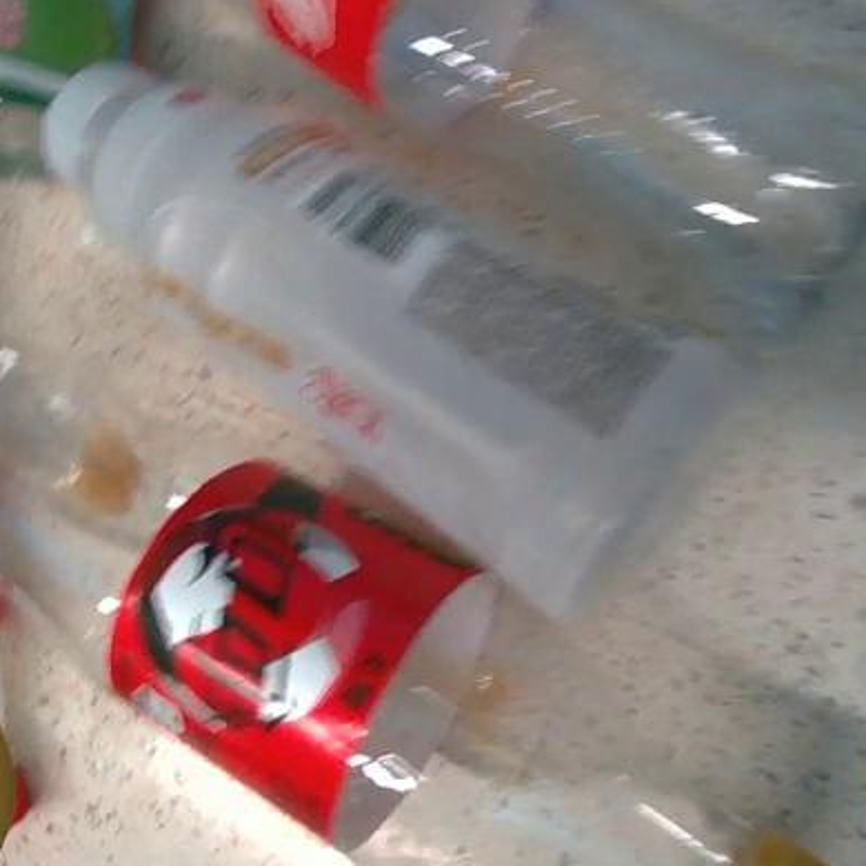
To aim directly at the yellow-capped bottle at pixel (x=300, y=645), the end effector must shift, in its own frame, down.
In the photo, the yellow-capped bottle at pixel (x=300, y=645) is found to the left of the gripper.
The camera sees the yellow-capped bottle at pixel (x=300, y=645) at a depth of 18 centimetres.
